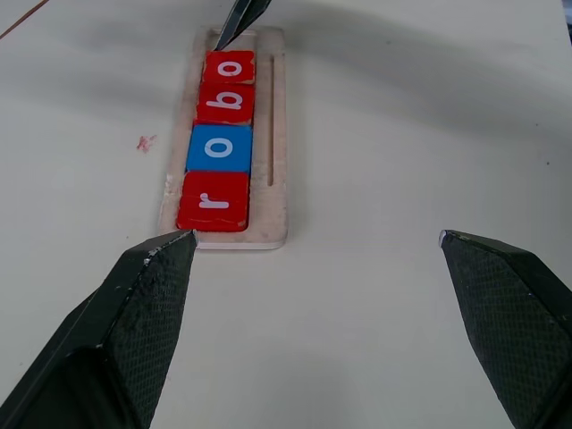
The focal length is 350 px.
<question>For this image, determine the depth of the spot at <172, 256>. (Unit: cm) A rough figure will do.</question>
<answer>8 cm.</answer>
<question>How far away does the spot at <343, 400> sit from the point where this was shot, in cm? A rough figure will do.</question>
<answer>13 cm.</answer>
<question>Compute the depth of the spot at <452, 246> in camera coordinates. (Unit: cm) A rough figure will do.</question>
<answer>10 cm.</answer>
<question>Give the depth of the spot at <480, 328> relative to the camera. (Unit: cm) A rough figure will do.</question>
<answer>8 cm.</answer>
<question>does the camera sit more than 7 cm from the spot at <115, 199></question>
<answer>Yes.</answer>
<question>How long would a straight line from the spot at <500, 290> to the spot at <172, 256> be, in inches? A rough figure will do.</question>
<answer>3 in.</answer>
